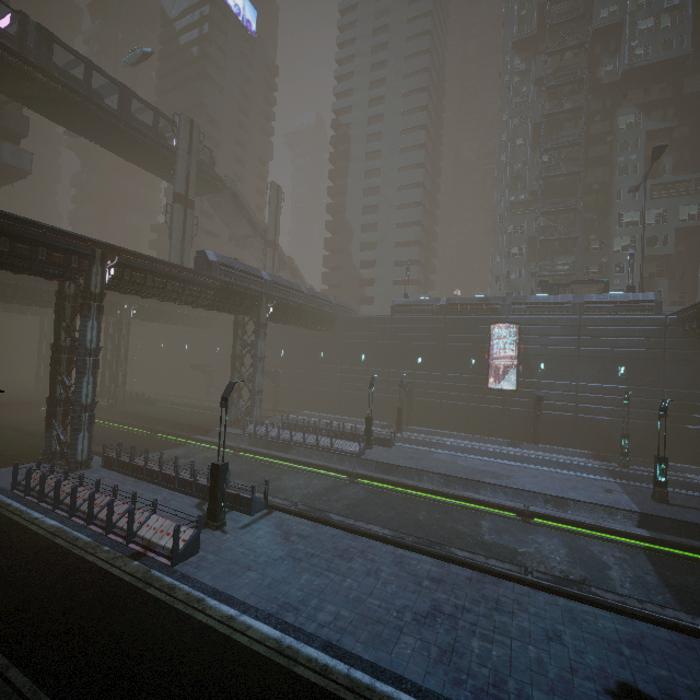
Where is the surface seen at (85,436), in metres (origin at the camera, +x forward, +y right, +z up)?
(18.84, -14.22, -4.68)

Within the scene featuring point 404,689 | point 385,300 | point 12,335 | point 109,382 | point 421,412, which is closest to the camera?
point 404,689

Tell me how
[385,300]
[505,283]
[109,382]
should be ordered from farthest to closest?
[385,300] > [505,283] > [109,382]

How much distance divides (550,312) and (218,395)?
4326 centimetres

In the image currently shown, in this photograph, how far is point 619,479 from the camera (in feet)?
75.3

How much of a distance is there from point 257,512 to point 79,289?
15238 mm

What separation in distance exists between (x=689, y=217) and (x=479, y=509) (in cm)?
4440

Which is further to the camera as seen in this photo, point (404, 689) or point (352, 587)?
point (352, 587)

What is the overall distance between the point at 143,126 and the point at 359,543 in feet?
132

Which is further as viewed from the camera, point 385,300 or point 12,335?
point 12,335

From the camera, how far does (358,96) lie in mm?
59156

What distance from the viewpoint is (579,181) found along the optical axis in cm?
4312

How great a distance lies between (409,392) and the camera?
36.9m

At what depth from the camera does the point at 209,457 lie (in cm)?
2602

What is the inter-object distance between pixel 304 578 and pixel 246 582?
1719 millimetres

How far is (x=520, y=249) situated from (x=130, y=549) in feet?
167

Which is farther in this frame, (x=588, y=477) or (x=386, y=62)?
(x=386, y=62)

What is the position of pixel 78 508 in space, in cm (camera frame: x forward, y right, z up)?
(1374, -1067, -621)

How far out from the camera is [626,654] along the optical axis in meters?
8.55

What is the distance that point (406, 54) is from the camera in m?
55.7

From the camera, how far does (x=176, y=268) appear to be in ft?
74.3

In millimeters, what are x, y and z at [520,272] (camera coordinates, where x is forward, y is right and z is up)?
(47000, 22839, 10355)

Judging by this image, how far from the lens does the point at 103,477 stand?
59.1 feet
